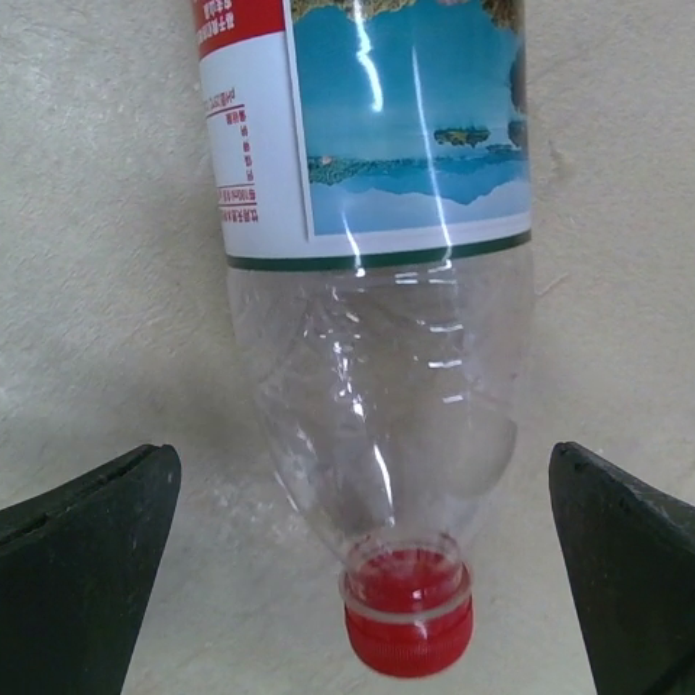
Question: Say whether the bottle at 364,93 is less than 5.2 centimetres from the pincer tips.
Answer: no

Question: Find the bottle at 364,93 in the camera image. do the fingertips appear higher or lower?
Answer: lower

